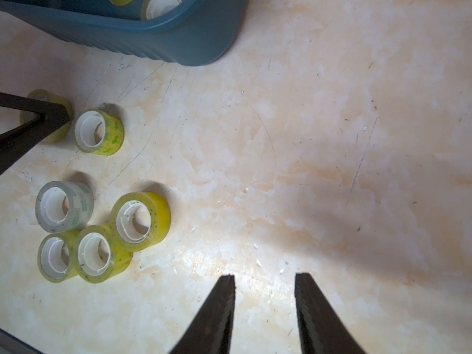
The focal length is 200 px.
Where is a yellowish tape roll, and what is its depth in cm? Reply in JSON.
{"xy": [136, 203], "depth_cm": 18.1}
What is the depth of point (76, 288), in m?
0.20
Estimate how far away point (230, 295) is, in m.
0.09
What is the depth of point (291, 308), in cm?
16.3
